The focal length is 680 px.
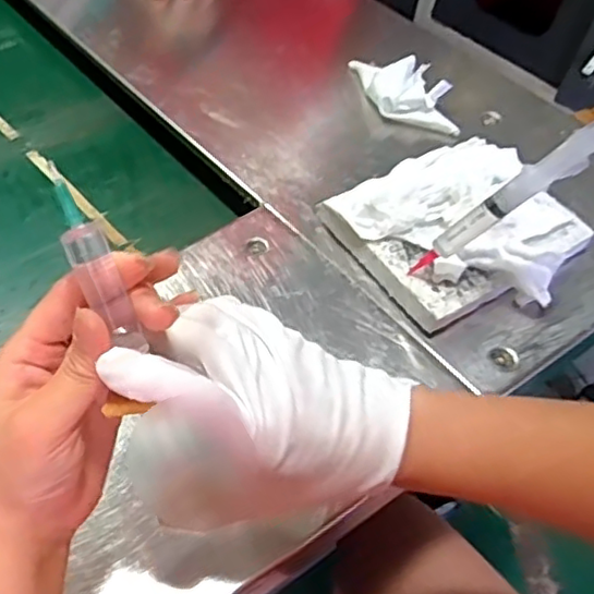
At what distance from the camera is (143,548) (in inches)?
14.66

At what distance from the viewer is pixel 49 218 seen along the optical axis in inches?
22.68

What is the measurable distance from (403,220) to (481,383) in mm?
133

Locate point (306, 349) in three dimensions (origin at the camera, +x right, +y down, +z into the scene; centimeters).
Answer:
(0.3, 2.7, 33.6)

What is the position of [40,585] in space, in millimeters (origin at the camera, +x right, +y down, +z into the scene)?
(-117, 133, 284)

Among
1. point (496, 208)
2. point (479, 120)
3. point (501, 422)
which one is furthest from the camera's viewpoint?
point (479, 120)

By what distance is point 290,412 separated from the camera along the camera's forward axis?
0.994 feet

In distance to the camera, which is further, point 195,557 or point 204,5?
point 204,5

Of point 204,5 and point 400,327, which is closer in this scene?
point 400,327

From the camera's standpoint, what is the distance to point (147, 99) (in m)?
0.644

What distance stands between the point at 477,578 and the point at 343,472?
1.270ft

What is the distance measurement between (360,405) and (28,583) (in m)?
0.175

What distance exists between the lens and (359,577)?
66.7cm

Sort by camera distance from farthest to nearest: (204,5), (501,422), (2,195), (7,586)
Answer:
(204,5) > (2,195) > (501,422) > (7,586)

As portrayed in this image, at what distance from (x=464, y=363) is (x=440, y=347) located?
0.019 meters

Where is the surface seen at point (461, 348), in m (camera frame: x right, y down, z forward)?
(0.111, 0.038, 0.507)

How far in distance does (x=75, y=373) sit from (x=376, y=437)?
145 mm

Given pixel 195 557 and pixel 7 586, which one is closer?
pixel 7 586

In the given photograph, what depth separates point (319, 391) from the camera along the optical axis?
32.1cm

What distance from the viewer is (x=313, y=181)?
0.595 m

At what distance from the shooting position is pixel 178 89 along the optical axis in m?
0.674

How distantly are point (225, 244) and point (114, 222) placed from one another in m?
0.119

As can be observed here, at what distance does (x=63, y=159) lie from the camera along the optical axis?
24.99 inches
